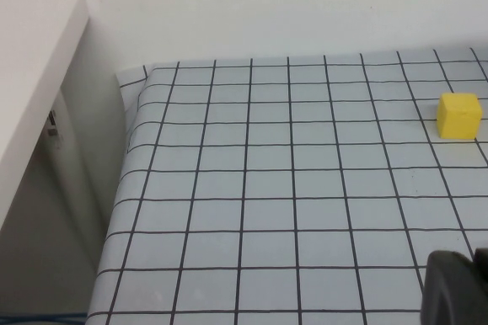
Q: How broad is the yellow block? [centimetres] Answer in JSON.
A: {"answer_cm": 4.9}
